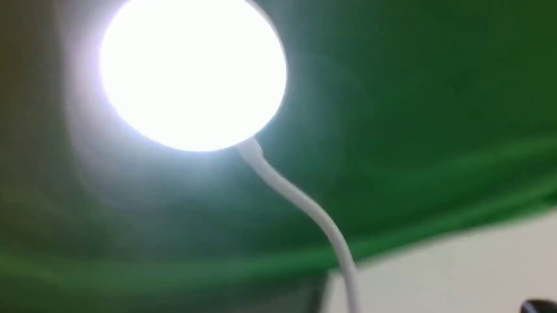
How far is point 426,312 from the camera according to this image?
0.521m

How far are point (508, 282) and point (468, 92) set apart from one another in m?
0.183

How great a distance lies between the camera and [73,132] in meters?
0.589

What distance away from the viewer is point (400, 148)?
587 mm

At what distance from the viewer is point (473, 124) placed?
22.40 inches

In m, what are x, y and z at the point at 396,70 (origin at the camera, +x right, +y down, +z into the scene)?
(0.111, -0.081, 0.551)

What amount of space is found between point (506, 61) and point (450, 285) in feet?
0.710

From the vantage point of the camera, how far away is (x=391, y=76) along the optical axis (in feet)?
1.816

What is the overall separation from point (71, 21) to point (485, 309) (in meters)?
0.442

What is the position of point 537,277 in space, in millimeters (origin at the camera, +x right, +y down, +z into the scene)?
(225, 105, 493)

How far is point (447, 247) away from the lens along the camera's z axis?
23.50 inches

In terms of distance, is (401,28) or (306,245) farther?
(306,245)

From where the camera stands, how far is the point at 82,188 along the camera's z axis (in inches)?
24.20

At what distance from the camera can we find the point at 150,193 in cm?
61.8

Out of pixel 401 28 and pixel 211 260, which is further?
pixel 211 260

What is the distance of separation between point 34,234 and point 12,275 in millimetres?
54

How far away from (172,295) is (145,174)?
14.5 centimetres

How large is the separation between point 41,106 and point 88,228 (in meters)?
0.137

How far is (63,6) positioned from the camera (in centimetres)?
54.3

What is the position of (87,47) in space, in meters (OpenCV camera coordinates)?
(-0.170, -0.098, 0.555)
